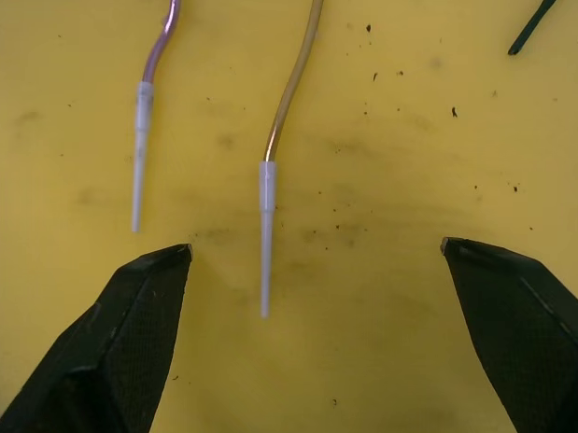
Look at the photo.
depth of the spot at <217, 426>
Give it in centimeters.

That's 9.6 cm.

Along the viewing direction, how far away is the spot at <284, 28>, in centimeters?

Around 11.2 cm.

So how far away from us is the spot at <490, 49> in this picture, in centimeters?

Approximately 11.6 cm.

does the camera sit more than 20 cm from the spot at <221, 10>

No

